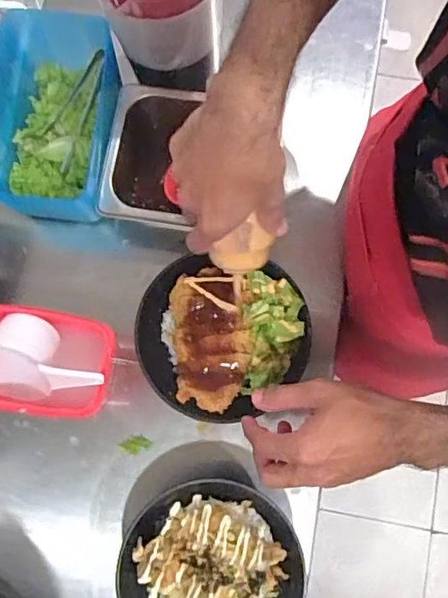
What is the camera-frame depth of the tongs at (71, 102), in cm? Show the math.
Opposite edges: (103, 51), (59, 171)
Real size across the view ≈ 15.1 cm
Apparent size = √((103 - 59)² + (171 - 51)²) = 128 px
Focal length ≈ 540 px
Distance = focal length × real size / apparent size = 540 × 15.1 / 128 = 63.7 cm
